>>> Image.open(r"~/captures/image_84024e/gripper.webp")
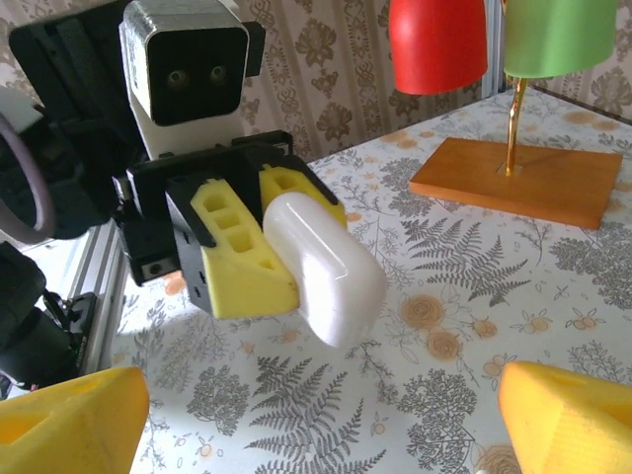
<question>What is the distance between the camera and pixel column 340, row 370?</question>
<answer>Around 0.341 m.</answer>
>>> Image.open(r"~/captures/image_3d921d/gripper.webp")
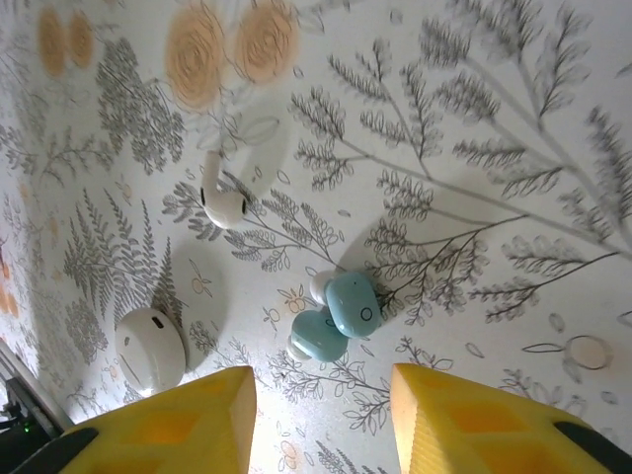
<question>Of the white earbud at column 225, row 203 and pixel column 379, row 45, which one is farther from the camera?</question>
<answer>Looks like the white earbud at column 225, row 203.</answer>
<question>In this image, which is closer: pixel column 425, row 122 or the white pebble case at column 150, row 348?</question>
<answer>Pixel column 425, row 122 is closer.</answer>
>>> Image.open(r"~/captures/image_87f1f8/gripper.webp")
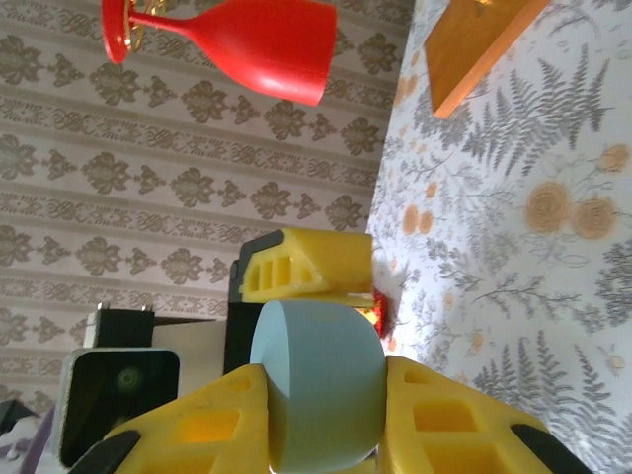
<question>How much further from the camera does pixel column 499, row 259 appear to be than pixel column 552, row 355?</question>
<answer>Looks like 0.065 m.</answer>
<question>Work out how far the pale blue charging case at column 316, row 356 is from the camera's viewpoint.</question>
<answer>Approximately 0.079 m.</answer>
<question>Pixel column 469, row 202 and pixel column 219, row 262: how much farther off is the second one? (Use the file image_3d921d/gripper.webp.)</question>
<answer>Pixel column 219, row 262 is 0.072 m farther back.</answer>
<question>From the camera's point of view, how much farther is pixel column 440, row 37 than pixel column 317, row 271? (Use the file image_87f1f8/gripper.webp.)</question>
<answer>It's 0.331 m deeper.</answer>
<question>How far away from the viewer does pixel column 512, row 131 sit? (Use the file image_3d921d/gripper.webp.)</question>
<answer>Its depth is about 0.096 m.</answer>
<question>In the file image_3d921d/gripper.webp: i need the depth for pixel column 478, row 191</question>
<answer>That's 0.104 m.</answer>
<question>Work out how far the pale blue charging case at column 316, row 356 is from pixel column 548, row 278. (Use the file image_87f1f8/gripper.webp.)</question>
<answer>I'd say 0.263 m.</answer>
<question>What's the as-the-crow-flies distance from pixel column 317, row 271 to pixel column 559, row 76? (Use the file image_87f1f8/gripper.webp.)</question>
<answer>That's roughly 0.290 m.</answer>
